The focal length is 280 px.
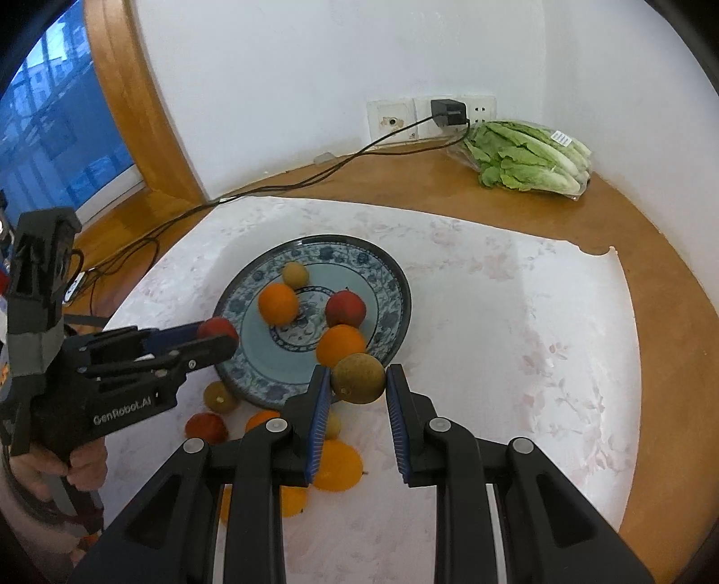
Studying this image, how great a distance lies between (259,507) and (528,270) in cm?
27.3

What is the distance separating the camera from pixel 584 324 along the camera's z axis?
18.2 centimetres

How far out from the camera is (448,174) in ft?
1.204

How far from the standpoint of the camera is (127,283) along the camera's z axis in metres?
0.348

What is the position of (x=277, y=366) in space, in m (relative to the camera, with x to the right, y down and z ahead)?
(-0.063, 0.050, 0.209)

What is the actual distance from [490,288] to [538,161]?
24.0cm

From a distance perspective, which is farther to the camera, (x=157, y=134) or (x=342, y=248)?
(x=157, y=134)

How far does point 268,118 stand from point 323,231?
26.1 centimetres

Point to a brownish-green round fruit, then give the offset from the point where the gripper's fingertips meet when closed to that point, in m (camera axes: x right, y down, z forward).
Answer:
[358, 378], offset (0.000, -0.005, -0.017)

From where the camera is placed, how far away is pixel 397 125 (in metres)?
0.424

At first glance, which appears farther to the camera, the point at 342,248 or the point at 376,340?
the point at 342,248

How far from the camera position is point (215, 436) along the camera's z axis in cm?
16.2

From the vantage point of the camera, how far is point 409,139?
0.448m

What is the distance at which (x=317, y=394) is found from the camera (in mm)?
97

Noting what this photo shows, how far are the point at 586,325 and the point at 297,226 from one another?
1.102ft

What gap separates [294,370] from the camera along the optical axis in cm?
20.4

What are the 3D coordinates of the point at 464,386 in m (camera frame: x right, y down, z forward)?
(0.076, 0.059, 0.180)
